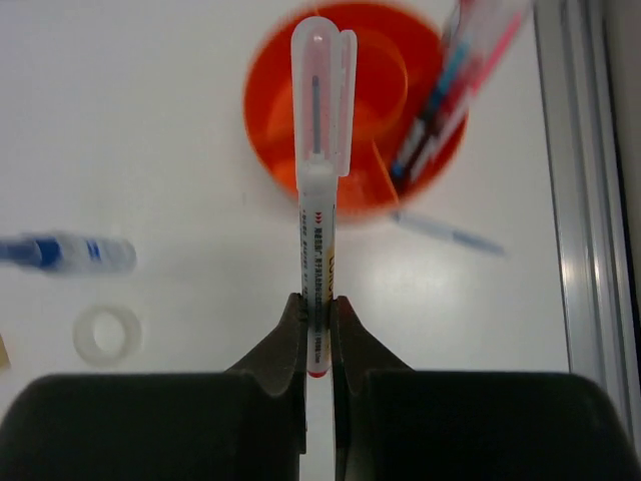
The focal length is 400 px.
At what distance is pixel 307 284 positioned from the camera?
131 mm

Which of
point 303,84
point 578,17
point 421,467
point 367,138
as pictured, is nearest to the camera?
point 421,467

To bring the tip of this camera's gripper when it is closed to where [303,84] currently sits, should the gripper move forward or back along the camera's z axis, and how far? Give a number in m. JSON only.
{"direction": "back", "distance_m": 0.054}

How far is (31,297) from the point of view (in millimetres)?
352

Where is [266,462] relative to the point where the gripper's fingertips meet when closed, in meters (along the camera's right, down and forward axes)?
(-0.006, 0.005, -0.098)

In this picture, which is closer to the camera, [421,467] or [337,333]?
[421,467]

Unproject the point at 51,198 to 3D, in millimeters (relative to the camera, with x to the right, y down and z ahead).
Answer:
(-252, -41, 359)

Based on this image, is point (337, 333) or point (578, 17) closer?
point (337, 333)

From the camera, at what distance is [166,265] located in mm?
350

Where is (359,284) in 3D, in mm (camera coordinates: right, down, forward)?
(29, 35, 342)

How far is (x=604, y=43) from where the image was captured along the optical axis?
39.2cm

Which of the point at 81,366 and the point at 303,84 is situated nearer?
the point at 303,84

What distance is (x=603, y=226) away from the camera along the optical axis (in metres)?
0.355

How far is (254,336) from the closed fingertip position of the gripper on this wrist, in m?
0.210

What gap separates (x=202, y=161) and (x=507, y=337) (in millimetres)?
308

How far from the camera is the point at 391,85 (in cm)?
25.2

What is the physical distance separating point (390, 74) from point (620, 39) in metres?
0.291

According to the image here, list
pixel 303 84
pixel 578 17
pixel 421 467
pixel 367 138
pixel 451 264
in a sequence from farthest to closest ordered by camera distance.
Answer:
pixel 578 17
pixel 451 264
pixel 367 138
pixel 303 84
pixel 421 467

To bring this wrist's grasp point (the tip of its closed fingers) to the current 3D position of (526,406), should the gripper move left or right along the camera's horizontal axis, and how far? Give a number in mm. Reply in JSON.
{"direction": "right", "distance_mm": 19}

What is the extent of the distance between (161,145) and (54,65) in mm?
134

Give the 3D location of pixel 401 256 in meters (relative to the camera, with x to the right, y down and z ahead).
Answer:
(0.066, 0.011, 0.343)

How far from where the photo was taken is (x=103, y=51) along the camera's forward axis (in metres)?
0.369

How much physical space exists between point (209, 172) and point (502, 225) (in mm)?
263

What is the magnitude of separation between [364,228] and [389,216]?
24 millimetres

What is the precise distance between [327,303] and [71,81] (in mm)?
378

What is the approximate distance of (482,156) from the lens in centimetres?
34.8

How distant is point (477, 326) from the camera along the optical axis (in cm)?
33.4
